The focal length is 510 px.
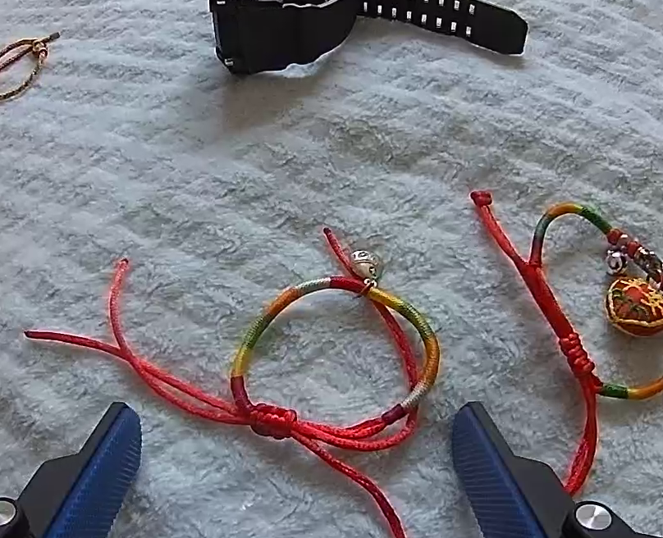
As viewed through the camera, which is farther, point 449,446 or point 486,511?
point 449,446

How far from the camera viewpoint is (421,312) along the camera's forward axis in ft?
0.435

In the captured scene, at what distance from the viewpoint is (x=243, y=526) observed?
0.105m

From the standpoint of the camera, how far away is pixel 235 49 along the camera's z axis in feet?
0.614

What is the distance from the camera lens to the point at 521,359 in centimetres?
12.3

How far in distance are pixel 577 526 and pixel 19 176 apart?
0.224 meters

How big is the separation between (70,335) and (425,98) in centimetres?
14.6

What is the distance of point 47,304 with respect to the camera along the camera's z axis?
0.143 meters

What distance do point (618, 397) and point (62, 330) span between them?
15.9 cm

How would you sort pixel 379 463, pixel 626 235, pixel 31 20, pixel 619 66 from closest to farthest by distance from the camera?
pixel 379 463, pixel 626 235, pixel 619 66, pixel 31 20

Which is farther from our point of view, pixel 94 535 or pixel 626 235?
pixel 626 235

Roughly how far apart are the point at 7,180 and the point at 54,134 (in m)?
0.030

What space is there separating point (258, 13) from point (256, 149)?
0.056 metres

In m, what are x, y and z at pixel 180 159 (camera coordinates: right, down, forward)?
(-0.054, -0.040, 0.173)

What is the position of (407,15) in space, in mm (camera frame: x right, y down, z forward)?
(36, -116, 208)

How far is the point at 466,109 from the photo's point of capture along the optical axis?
0.172m

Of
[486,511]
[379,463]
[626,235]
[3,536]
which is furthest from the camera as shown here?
[626,235]

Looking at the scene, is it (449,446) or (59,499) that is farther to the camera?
(449,446)

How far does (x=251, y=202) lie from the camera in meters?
0.158

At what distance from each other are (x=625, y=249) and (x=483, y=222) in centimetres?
4.5

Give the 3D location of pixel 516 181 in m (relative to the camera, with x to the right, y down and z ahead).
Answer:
(0.060, -0.028, 0.154)

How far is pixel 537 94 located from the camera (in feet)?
0.578

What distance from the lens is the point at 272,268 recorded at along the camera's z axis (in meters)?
0.144
